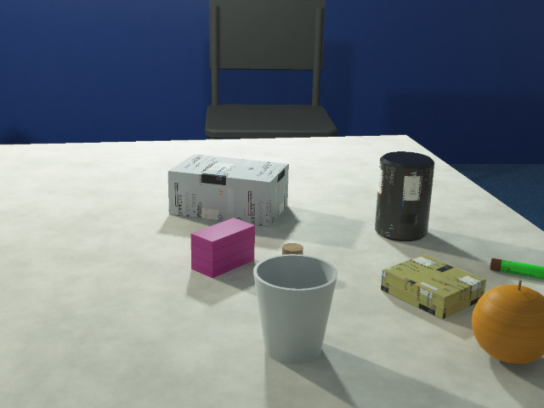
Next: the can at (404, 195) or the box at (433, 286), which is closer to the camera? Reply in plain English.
Pretty sure it's the box.
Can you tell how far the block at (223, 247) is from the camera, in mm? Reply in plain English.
Roughly 854 mm.
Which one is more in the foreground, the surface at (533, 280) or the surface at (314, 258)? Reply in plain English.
Looks like the surface at (314, 258).
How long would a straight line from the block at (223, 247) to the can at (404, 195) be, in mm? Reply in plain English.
It's about 262 mm.
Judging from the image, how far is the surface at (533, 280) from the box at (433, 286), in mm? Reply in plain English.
Close to 161 mm.
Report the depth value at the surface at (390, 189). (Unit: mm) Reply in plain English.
953 mm.
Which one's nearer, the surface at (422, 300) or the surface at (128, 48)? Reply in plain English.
The surface at (422, 300) is closest.
